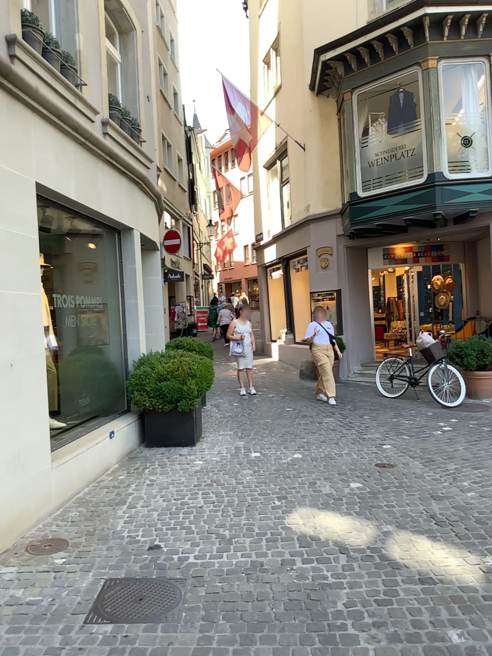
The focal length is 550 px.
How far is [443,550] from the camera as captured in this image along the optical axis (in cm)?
356

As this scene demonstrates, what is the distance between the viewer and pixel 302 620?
2.82m

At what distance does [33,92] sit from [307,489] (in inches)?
157

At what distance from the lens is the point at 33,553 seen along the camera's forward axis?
369 centimetres

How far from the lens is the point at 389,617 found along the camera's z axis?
111 inches

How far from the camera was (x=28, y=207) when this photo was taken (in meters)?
4.23

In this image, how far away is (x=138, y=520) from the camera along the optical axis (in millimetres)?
4219

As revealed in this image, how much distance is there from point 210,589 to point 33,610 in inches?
38.2

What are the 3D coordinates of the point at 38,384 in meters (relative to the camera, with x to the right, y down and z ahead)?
(-1.61, 0.45, 4.22)

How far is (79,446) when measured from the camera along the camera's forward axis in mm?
4918

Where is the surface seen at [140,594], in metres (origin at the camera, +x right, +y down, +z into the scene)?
(-0.61, 1.54, 3.13)

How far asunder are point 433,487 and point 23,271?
3.83m

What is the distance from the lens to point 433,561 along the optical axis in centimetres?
343

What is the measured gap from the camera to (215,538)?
12.7 feet

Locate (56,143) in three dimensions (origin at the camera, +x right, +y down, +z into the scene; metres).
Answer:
(-1.68, -1.61, 4.82)

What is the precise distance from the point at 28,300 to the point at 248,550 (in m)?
2.43
